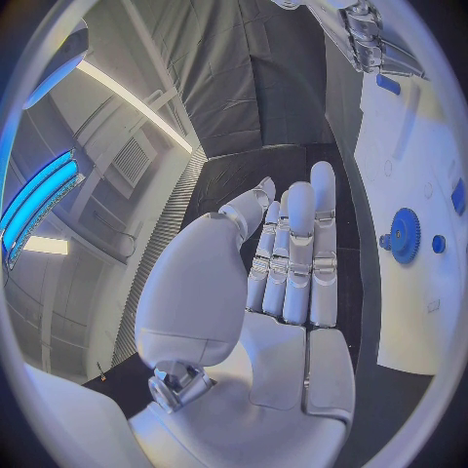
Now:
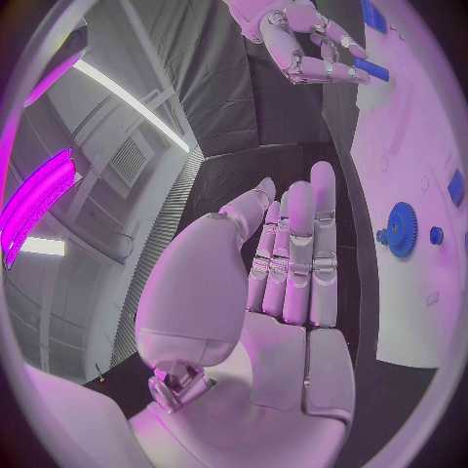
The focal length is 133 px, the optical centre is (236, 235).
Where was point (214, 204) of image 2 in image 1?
[216, 204]
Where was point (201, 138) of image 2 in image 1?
[203, 139]
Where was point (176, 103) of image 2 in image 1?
[179, 104]
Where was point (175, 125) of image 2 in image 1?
[177, 125]
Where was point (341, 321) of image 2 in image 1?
[342, 323]
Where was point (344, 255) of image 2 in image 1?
[347, 258]
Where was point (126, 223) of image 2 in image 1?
[129, 223]
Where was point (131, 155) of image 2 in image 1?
[134, 155]
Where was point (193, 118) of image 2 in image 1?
[196, 119]
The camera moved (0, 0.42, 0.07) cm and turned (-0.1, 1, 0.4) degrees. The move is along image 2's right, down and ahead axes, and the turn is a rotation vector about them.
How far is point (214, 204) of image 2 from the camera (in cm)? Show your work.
Match in image 1: (216, 204)
Lens distortion: too large to triangulate
Estimated depth: about 120.8 cm
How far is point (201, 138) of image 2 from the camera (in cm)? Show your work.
Match in image 1: (203, 139)
Lens distortion: too large to triangulate
Estimated depth: about 132.9 cm
